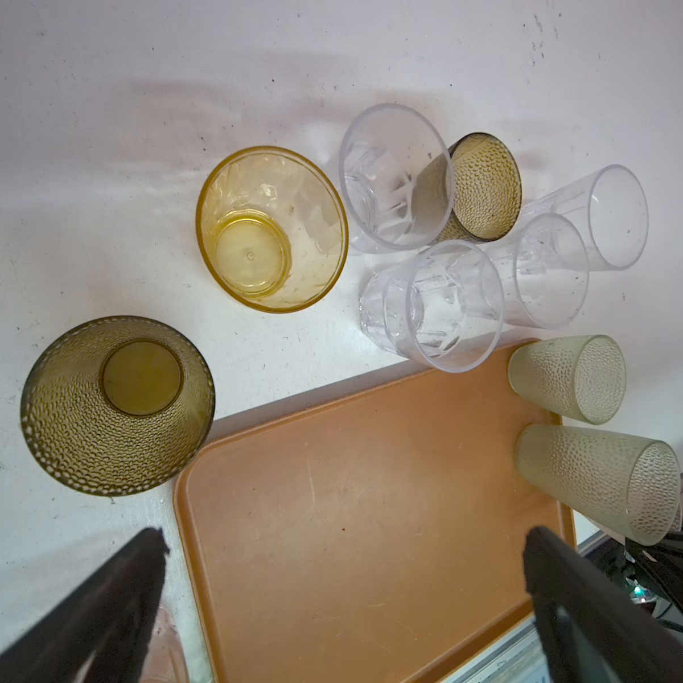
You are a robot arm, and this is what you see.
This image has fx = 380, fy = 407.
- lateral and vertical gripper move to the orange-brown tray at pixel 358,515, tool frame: right: 1.5 cm and down: 18.7 cm
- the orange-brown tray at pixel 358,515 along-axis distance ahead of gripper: 16.5 cm
